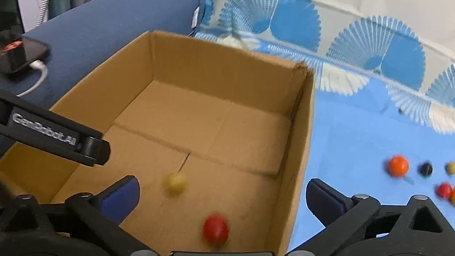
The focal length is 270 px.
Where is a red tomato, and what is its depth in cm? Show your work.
Location: (215, 230)
Edges: (202, 229), (228, 229)
Apparent size = 228 - 202 = 26 px
Real size ≈ 2.8 cm
Depth = focal length × real size / apparent size = 270 × 2.8 / 26 = 29.1 cm
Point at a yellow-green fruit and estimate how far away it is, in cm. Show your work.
Location: (177, 180)
Edges: (176, 172), (176, 194)
Apparent size = 194 - 172 = 22 px
Real size ≈ 2.8 cm
Depth = focal length × real size / apparent size = 270 × 2.8 / 22 = 34.4 cm
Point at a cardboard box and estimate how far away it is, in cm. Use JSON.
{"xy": [173, 101], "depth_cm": 44.8}
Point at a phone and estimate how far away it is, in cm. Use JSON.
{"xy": [8, 51], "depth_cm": 28.5}
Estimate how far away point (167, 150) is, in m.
0.372
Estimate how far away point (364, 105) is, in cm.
51.9
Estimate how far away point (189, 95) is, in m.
0.464
